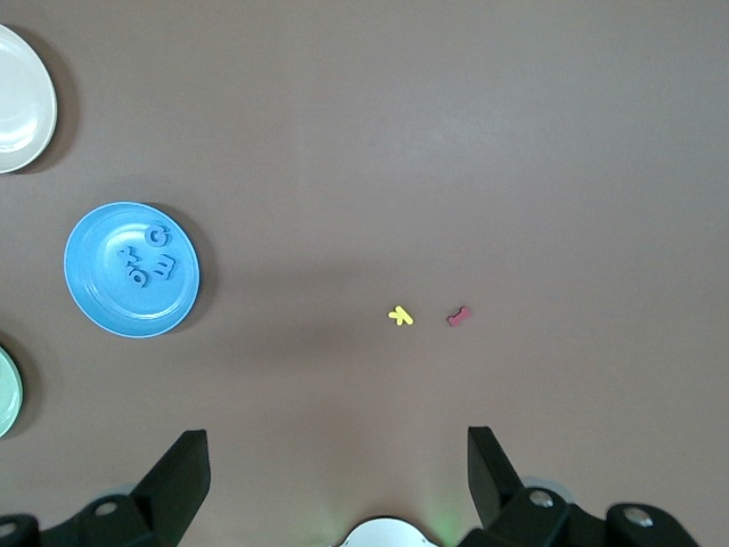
Operator: I'd like to know the width of the blue plate. [meters]
Robot: 0.198 m
Operator: What's the camera's distance to the blue plate? [meters]
Robot: 0.646 m
